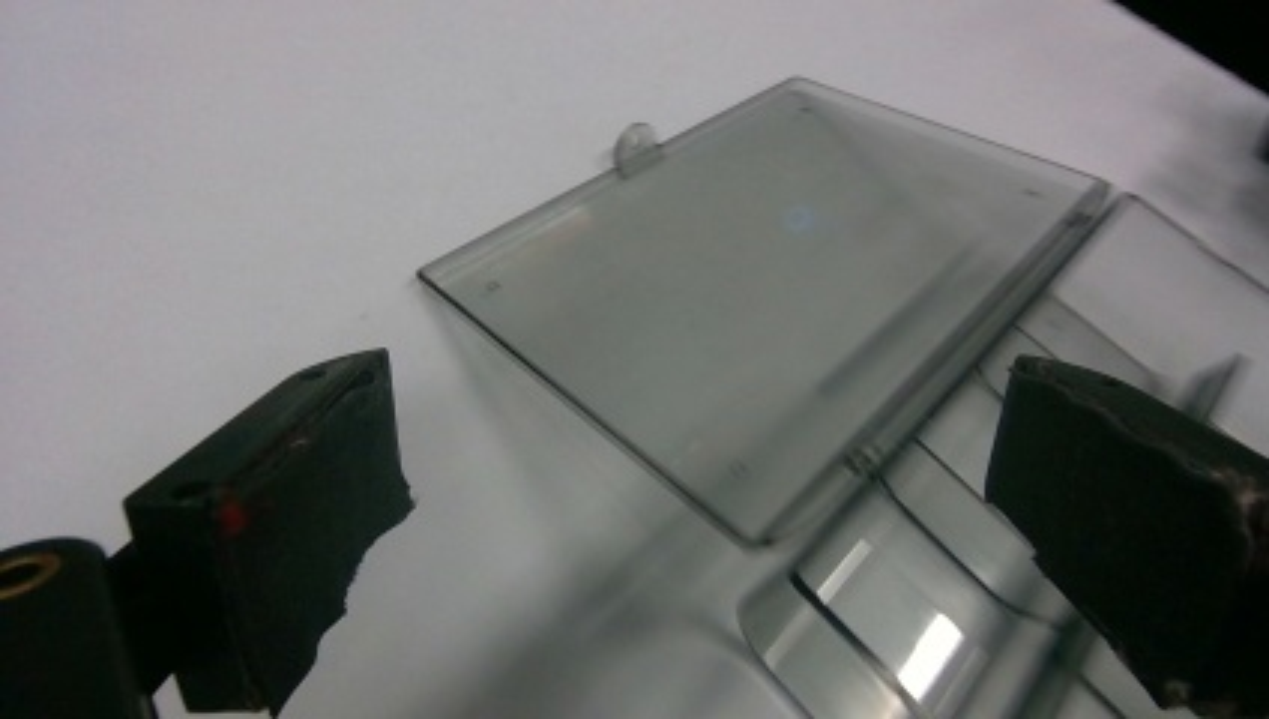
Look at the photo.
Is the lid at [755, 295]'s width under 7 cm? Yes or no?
No.
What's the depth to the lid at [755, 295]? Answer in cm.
21.3
